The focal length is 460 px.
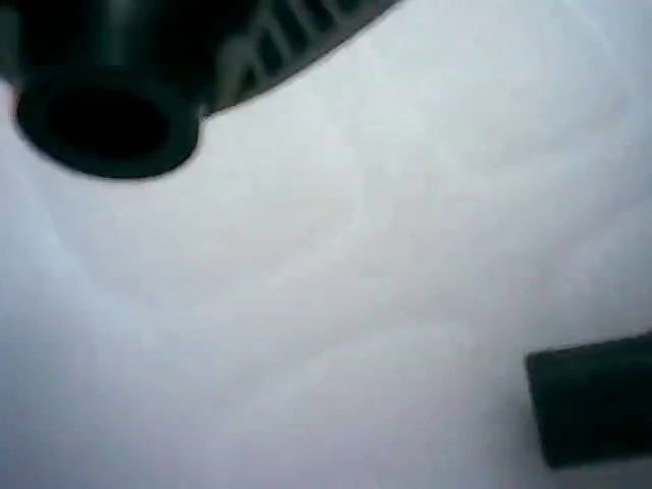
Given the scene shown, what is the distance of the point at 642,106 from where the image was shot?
17.9cm

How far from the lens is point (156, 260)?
0.194m

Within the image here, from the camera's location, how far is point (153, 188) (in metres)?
0.181

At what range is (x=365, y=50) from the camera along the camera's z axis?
0.166m

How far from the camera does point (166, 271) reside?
19.6cm

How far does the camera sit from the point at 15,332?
0.202 m

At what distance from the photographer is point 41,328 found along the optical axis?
20.3 centimetres

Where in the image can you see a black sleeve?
(596, 403)
